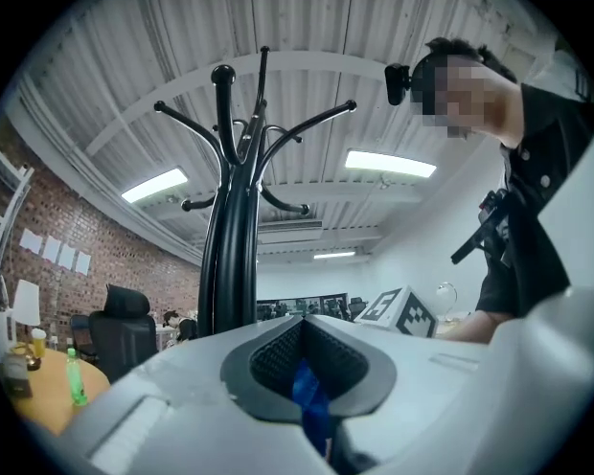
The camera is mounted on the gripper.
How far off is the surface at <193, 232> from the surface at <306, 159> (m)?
3.19m
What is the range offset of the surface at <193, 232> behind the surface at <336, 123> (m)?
1.80m
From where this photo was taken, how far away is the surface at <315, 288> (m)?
4.79m
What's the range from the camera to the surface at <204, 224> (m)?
3.02m
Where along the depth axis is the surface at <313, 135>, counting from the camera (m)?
1.58m
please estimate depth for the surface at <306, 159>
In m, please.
1.91m
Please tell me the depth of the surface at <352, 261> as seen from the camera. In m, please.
4.86m
